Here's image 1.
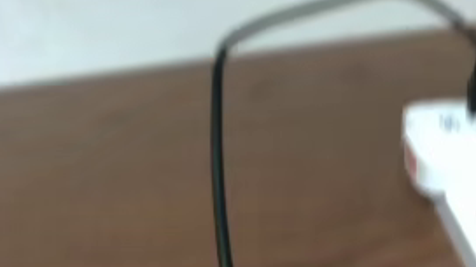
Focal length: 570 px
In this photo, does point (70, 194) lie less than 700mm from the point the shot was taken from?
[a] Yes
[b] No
[a] Yes
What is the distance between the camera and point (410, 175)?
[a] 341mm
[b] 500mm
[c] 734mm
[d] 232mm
[a] 341mm
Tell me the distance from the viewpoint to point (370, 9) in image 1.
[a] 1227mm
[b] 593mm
[b] 593mm
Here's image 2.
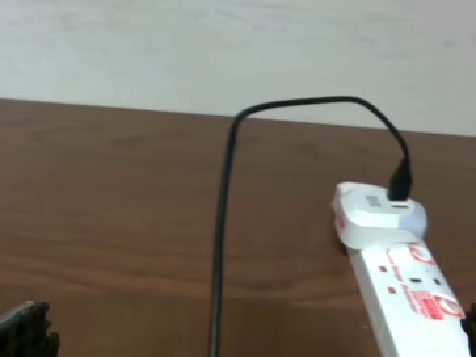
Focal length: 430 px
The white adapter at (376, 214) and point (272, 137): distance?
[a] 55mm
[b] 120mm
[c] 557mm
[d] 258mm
[d] 258mm
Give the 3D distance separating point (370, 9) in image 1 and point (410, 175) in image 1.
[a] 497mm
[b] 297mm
[b] 297mm
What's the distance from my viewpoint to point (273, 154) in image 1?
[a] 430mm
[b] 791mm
[a] 430mm
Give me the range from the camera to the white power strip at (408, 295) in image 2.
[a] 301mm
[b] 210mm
[a] 301mm
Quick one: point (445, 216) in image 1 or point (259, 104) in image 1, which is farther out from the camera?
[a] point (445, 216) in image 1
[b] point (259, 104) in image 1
[b] point (259, 104) in image 1
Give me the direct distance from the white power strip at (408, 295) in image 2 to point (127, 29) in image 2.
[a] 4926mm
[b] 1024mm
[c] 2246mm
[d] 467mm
[d] 467mm
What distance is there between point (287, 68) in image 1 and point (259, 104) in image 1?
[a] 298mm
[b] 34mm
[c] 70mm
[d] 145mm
[c] 70mm
